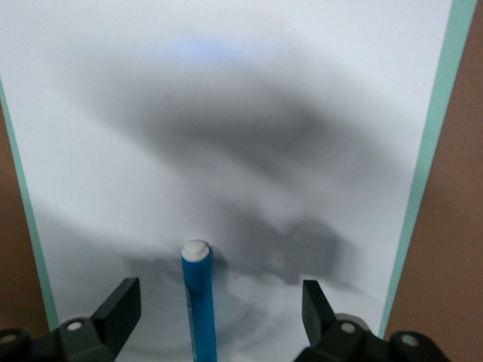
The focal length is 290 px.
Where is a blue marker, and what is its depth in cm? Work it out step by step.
Position in the image: (200, 301)
Edges: (187, 301), (213, 300)
Span in the image = √((213 − 187)² + (301 − 300)²) = 26 px
Real span ≈ 1.5 cm
Depth = focal length × real span ÷ span in the image = 290 × 1.5 ÷ 26 = 16.7 cm
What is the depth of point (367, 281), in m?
0.170
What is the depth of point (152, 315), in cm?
18.9
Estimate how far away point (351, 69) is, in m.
0.134
